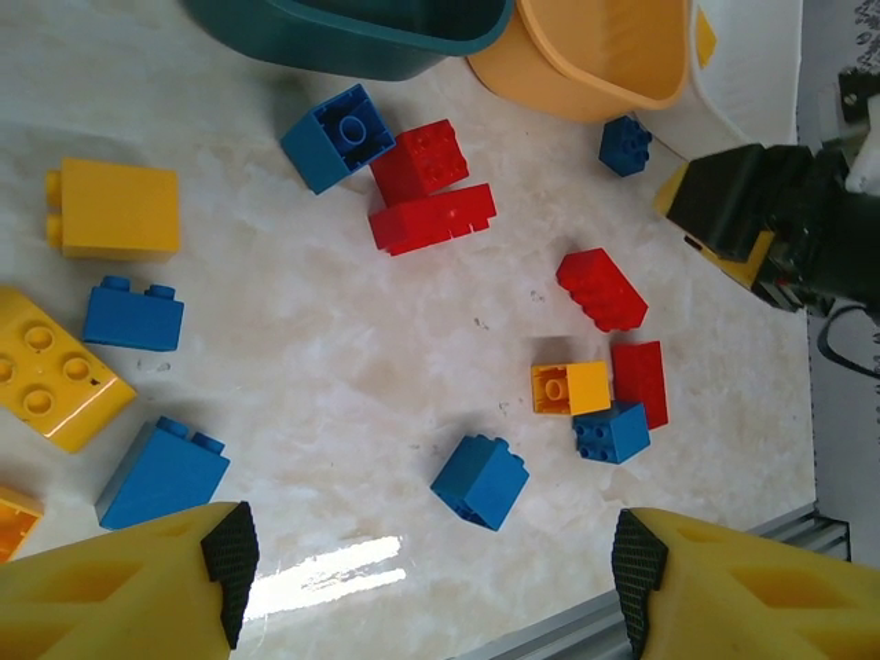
A mislabeled point sits on the yellow brick at pixel (114, 212) although it was supposed to mark the red lego at pixel (597, 285). Is the mistake an offset to the right or left? Left.
In the camera's view, would moving the gripper a little to the left bring it sideways nearer to the blue lego at pixel (344, 134)? Yes.
To bring the camera into contact with one of the red lego at pixel (597, 285) or the yellow brick at pixel (114, 212), which needs less travel? The yellow brick.
Sweeping the yellow brick at pixel (114, 212) closer to the red lego at pixel (597, 285): fingers go on which side of the yellow brick at pixel (114, 212), right or left, in the camera view? Left.
If a second camera were placed far out along the first camera's view direction, facing back at it, which object would it see as more distant, the red lego at pixel (597, 285) or the yellow brick at pixel (114, 212)? The yellow brick.
